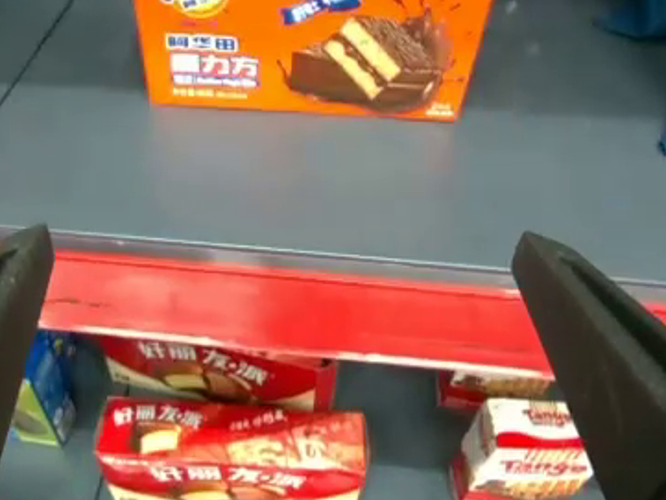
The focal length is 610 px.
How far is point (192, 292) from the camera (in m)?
0.284
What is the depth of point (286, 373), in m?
0.567
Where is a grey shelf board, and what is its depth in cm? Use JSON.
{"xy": [364, 190], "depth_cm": 31.3}
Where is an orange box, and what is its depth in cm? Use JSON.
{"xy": [314, 23], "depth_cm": 32.3}
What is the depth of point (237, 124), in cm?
35.0
